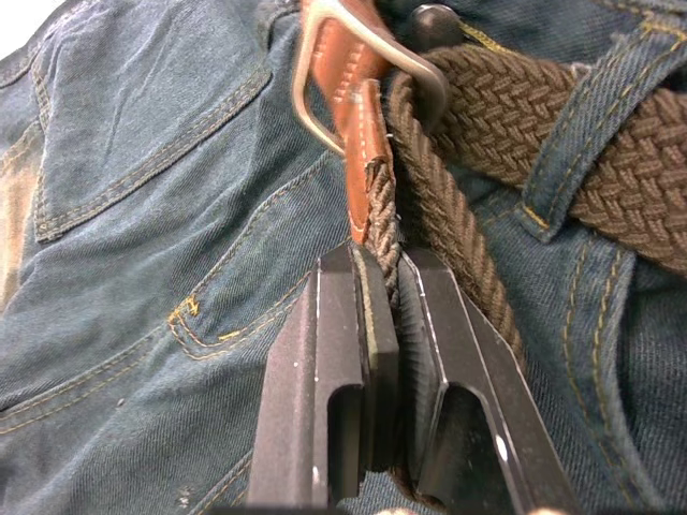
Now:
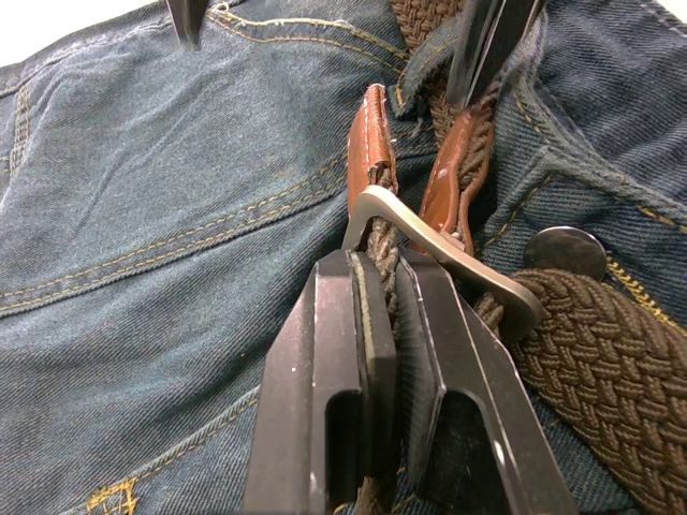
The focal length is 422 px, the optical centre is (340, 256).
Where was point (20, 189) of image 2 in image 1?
[55, 136]
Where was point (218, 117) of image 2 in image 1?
[190, 39]
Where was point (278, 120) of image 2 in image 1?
[235, 27]
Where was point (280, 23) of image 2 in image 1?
out of view
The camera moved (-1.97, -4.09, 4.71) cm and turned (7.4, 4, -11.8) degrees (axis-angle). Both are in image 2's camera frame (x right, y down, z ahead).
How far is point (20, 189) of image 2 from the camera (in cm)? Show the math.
Same point in image 1: (55, 136)
Lens distortion: small
With the camera's turn undone = (55, 136) rotated by (-7.4, -4, 11.8) degrees = (48, 130)
Parallax in y = 130 - 189 = -59 px
Pixels from centre = 130 - 256 = -126 px
Depth = (focal length * move down - pixels from centre * move ahead) / parallax = (422 * (-4.09) - (-126) * 4.71) / (-59) = (-1725.98 - (-593.46)) / (-59) = -1132.52 / (-59) = 19.2 cm
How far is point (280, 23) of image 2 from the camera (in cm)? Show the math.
Same point in image 1: out of view, so can't triangulate
Depth by eye ≈ 18.8 cm
